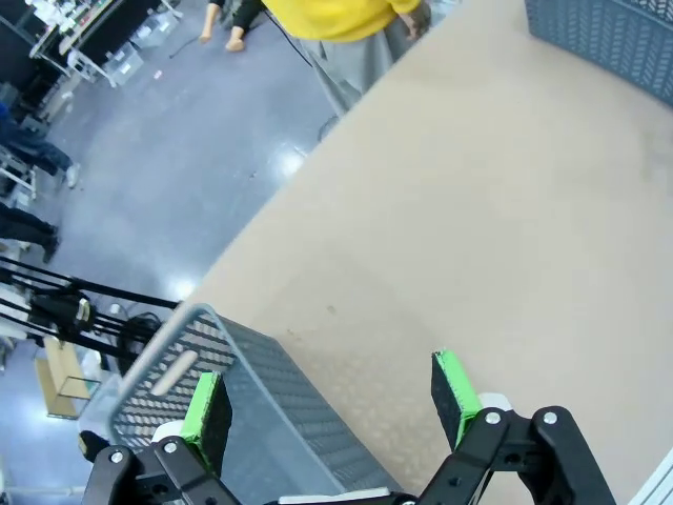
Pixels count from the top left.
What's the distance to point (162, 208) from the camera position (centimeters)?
202.9 centimetres from the camera.
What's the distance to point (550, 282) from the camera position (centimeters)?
35.4 centimetres from the camera.
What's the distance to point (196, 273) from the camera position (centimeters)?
175.2 centimetres from the camera.
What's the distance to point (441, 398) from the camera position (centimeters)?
12.2 centimetres from the camera.
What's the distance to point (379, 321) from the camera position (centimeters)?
41.7 centimetres from the camera.
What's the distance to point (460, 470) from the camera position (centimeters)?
7.6 centimetres from the camera.
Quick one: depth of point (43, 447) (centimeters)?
Estimated at 196.1 centimetres.
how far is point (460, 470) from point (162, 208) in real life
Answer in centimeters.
I get 223.2 centimetres.
